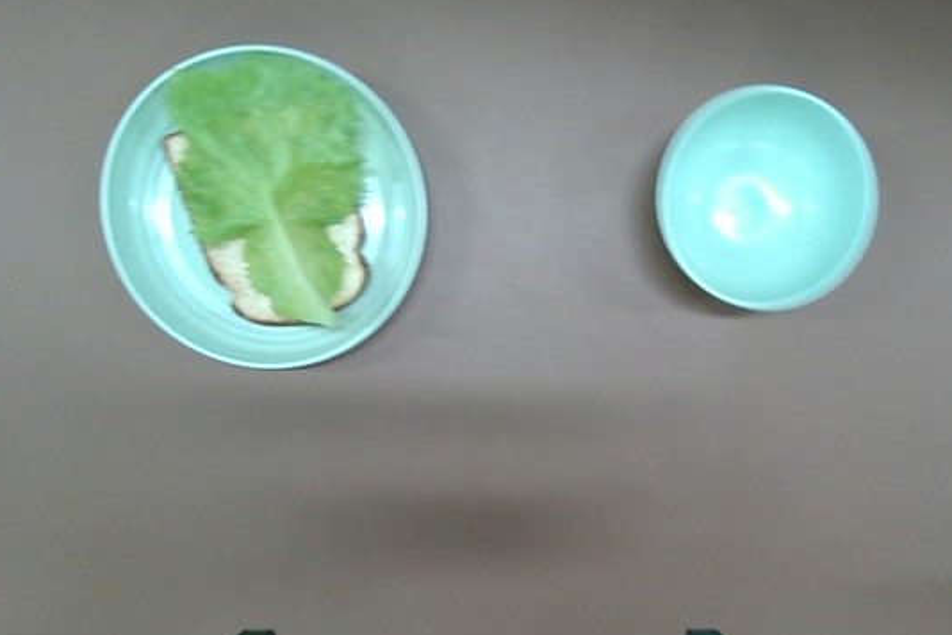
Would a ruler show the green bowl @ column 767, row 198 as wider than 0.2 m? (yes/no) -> No
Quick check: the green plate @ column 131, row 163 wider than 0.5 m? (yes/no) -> No
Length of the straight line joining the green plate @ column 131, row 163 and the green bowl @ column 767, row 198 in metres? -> 0.411
